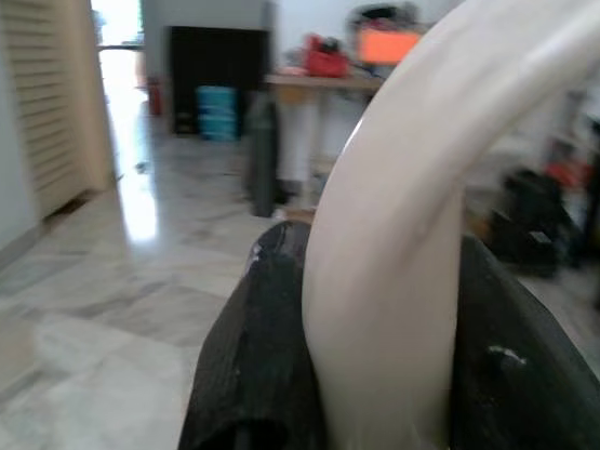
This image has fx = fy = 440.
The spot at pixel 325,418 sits 60 millimeters from the camera.
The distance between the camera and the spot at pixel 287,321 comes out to 63 millimeters.
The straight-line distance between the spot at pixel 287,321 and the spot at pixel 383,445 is 22 millimeters.
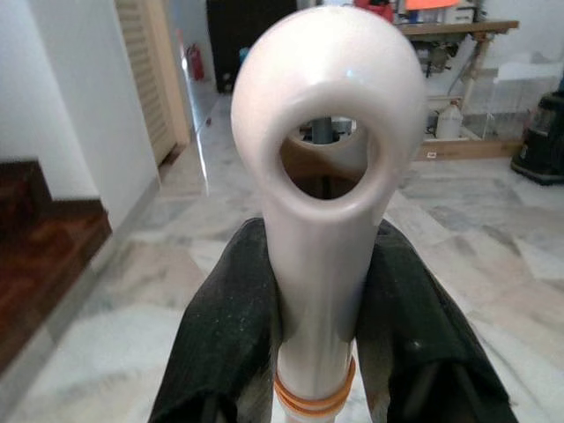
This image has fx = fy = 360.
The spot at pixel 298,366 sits 89 millimeters from the camera.
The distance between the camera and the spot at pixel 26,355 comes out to 866 millimeters.
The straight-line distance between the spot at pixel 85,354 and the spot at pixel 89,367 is 47 millimeters.
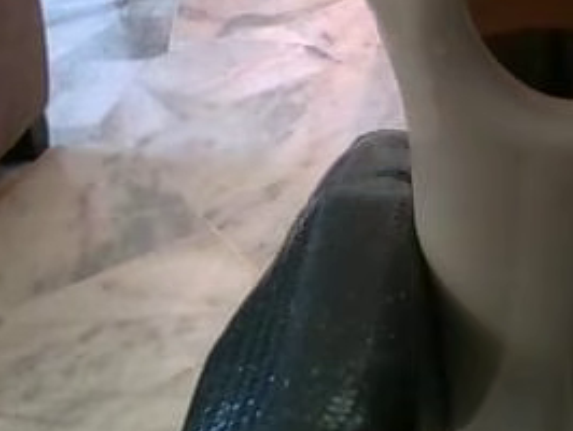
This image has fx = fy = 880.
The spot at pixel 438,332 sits 75 millimeters from the camera.
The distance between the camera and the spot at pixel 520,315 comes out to 68 millimeters.
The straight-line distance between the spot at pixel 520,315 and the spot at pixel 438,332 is 9 millimeters.
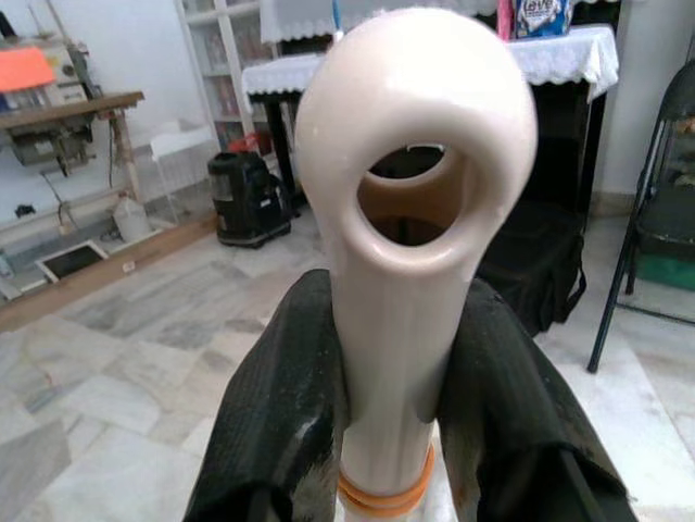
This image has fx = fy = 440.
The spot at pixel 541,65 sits 1159 millimeters from the camera.
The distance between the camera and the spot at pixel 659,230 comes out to 870 millimeters.
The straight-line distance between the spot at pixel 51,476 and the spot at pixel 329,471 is 1184 millimeters.
